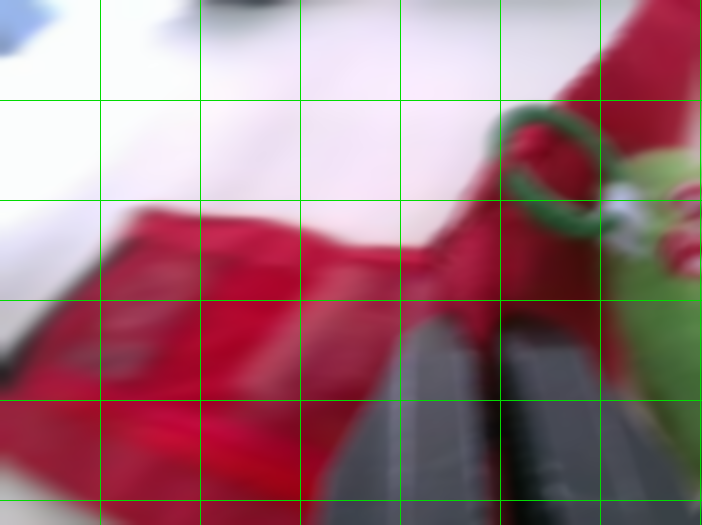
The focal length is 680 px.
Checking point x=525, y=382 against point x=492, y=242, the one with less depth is point x=525, y=382.
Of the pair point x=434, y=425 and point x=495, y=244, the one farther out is point x=495, y=244.
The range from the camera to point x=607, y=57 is 117 millimetres.
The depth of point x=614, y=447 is 64 millimetres.
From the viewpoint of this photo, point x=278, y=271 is 372 millimetres away.
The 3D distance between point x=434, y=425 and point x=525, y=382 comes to 12 millimetres.
